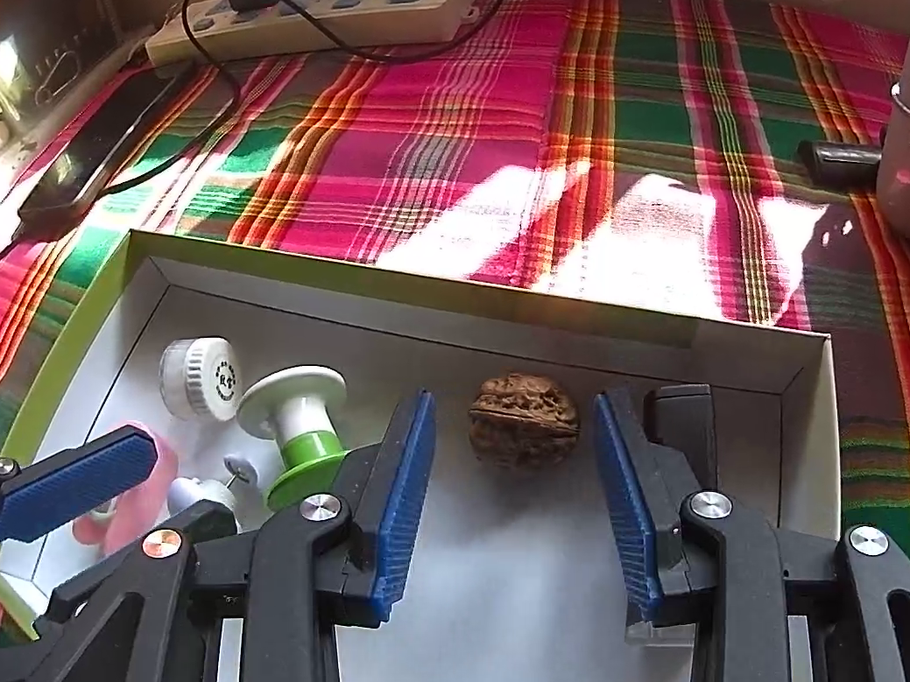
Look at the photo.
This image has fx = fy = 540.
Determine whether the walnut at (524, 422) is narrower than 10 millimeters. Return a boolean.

False

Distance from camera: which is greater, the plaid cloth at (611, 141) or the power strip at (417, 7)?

The power strip

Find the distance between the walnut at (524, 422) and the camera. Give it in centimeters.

13.1 centimeters

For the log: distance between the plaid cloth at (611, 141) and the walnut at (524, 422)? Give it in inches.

5.9 inches

